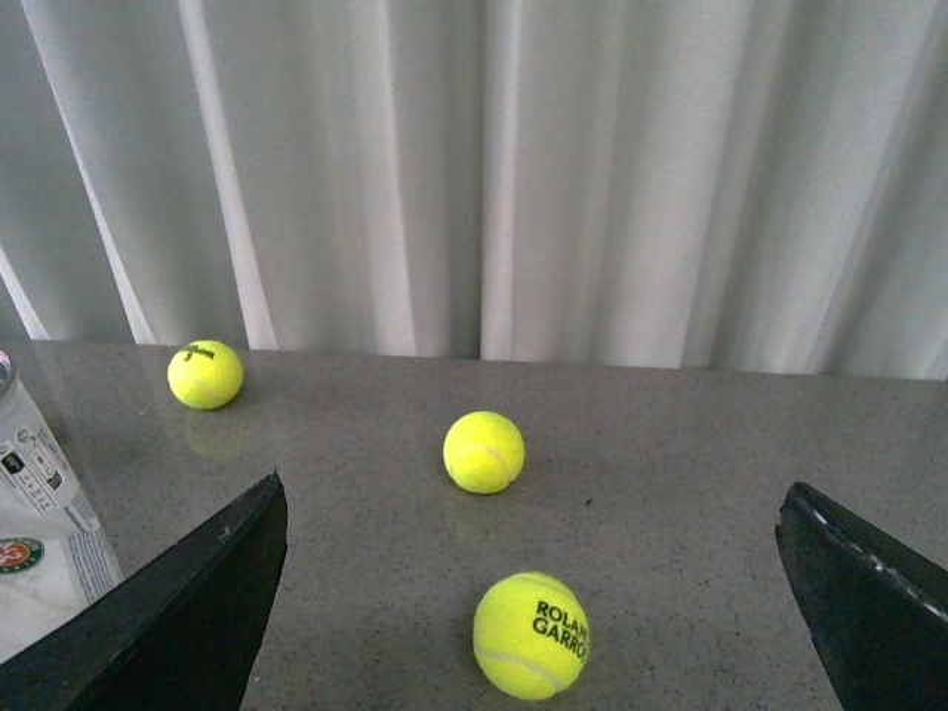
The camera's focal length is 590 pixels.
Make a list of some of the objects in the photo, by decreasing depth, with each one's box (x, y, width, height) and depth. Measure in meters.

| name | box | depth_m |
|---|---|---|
| yellow tennis ball | [167, 341, 76, 69] | 0.570 |
| yellow tennis ball | [443, 412, 81, 81] | 0.470 |
| yellow tennis ball | [474, 572, 117, 129] | 0.312 |

